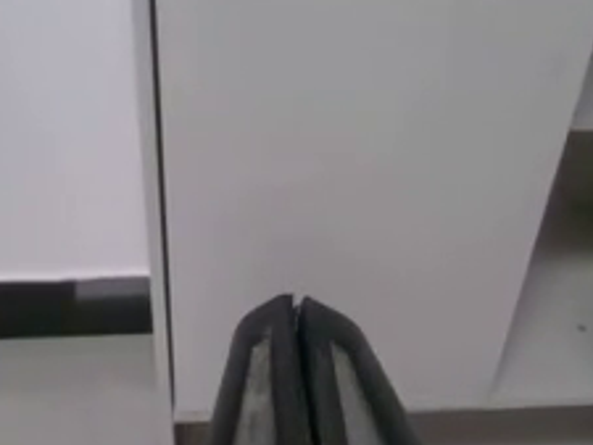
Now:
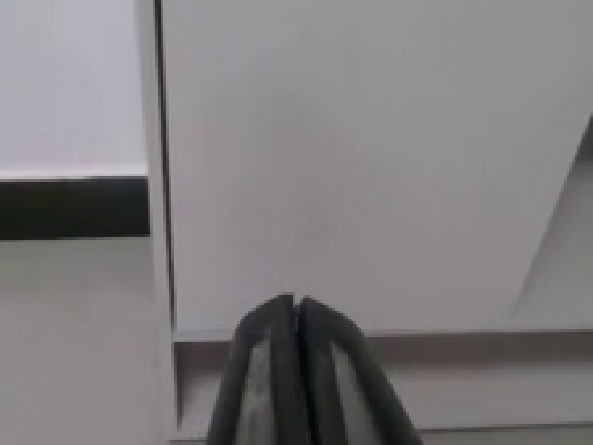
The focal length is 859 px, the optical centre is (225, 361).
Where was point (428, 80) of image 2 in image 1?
[398, 173]
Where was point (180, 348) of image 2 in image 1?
[181, 429]
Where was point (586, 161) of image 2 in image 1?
[549, 251]
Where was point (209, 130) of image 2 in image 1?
[204, 220]
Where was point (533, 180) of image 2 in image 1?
[499, 262]
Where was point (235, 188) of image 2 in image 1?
[229, 273]
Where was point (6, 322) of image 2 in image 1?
[13, 414]
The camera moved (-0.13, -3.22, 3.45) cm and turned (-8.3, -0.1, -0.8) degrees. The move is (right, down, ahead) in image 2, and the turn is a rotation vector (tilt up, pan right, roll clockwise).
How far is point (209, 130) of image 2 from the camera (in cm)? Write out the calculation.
Same point in image 1: (204, 220)
Lens distortion: small
With the camera's turn undone = (204, 220) rotated by (8.3, 0.1, 0.8) degrees = (208, 88)
Parallax in y = 88 - 130 = -42 px
Pixels from centre = 88 - 361 = -273 px
Depth = (focal length * move down - pixels from centre * move ahead) / parallax = (859 * (-3.22) - (-273) * 3.45) / (-42) = (-2765.98 - (-941.85)) / (-42) = -1824.13 / (-42) = 43.4 cm
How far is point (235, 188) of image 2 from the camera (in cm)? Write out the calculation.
Same point in image 1: (229, 273)
Lens distortion: small
With the camera's turn undone = (229, 273) rotated by (8.3, 0.1, 0.8) degrees = (233, 145)
Parallax in y = 145 - 188 = -43 px
Pixels from centre = 145 - 361 = -216 px
Depth = (focal length * move down - pixels from centre * move ahead) / parallax = (859 * (-3.22) - (-216) * 3.45) / (-43) = (-2765.98 - (-745.2)) / (-43) = -2020.78 / (-43) = 47.0 cm
